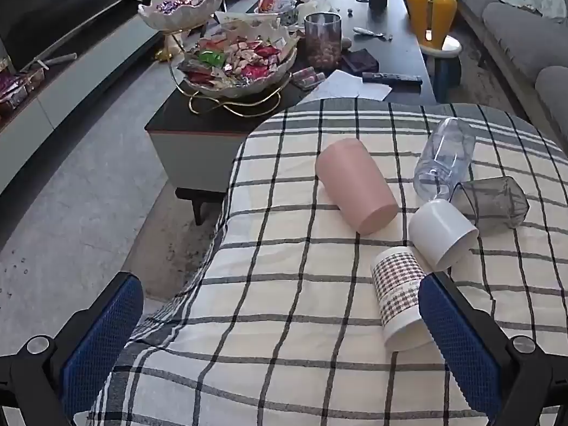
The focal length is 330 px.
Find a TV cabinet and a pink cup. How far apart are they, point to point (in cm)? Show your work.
TV cabinet: at (57, 105), depth ≈ 129.9 cm
Pink cup: at (356, 186), depth ≈ 38.5 cm
Gap in the image plane ≈ 120.6 cm
Depth gap = 129.9 − 38.5 = 91.4 cm
Total distance = √(gap in the image plane² + depth gap²) = √(120.6² + 91.4²) = 151.3 cm
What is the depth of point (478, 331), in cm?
7.0
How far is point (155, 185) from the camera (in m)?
1.227
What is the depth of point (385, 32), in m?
1.057
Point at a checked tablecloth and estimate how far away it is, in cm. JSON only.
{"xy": [285, 355], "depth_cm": 31.0}
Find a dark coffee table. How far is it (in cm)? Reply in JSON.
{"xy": [399, 45], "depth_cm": 97.6}
